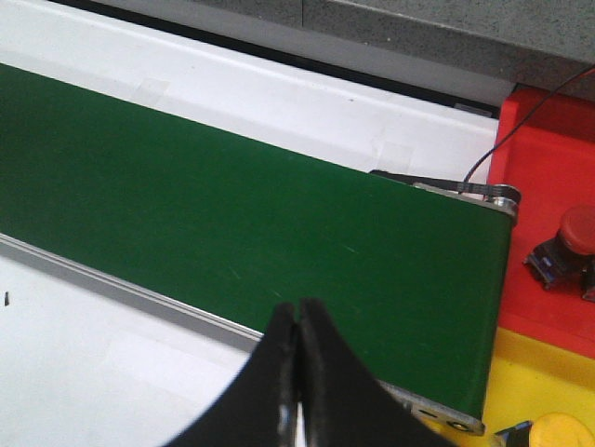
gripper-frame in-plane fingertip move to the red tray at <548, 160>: right by 24.0 cm and down by 3.8 cm
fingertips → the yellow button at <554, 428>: 22.1 cm
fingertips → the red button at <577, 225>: 28.7 cm
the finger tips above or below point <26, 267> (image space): below
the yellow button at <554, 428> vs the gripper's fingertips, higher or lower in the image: lower
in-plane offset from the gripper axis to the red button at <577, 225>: right by 19.5 cm and down by 5.2 cm
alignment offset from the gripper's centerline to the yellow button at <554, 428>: right by 14.2 cm and down by 13.3 cm
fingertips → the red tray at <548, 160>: 41.8 cm
